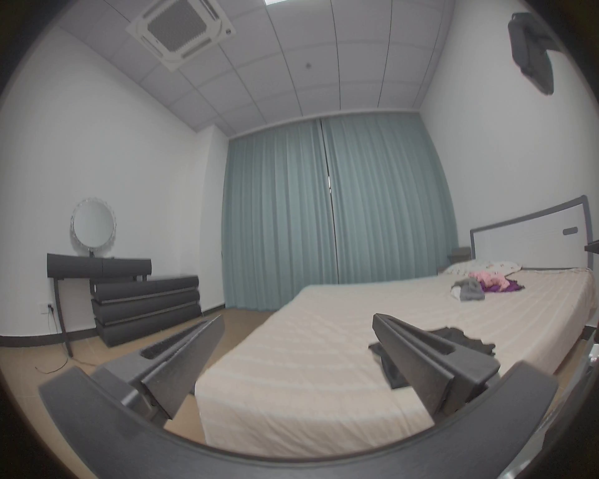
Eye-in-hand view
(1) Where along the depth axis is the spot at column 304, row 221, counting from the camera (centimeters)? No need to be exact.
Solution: Depth: 205 cm.
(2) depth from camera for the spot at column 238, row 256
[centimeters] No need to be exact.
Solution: Looks like 222 cm.
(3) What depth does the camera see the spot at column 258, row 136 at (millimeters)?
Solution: About 2407 mm from the camera.
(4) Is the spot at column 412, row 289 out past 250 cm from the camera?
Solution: no
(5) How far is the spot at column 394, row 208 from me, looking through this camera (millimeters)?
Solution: I'd estimate 1817 mm.
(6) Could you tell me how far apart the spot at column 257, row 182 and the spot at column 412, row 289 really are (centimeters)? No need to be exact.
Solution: Just about 229 cm.
